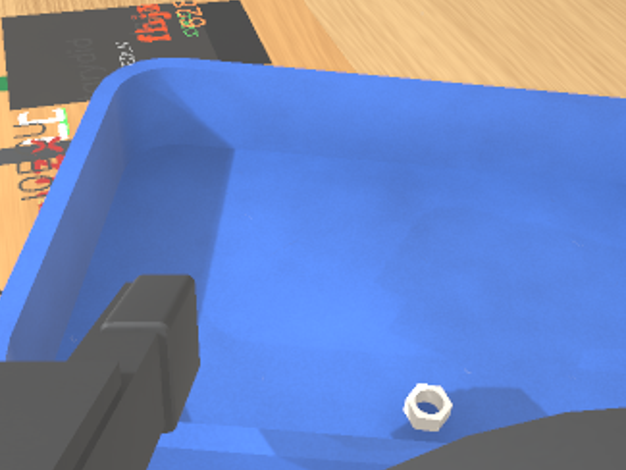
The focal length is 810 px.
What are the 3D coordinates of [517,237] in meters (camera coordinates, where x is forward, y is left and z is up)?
(0.244, -0.062, -0.001)

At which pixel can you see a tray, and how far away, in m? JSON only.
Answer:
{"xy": [384, 266], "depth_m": 0.232}

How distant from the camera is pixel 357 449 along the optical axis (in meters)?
0.156

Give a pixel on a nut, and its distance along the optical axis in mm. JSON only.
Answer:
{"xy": [432, 397], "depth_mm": 198}

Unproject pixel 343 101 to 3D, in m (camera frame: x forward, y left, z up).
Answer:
(0.251, -0.010, 0.042)

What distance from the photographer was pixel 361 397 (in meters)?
0.199

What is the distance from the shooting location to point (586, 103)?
24.7 centimetres

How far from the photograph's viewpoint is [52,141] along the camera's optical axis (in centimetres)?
26.8

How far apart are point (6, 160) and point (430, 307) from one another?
0.463 feet

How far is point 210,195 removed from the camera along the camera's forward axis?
24.9 cm

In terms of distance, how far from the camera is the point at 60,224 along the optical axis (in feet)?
0.643

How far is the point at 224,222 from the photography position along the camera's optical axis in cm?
24.1

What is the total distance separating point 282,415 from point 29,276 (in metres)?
0.066

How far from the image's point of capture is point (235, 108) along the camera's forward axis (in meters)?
0.255
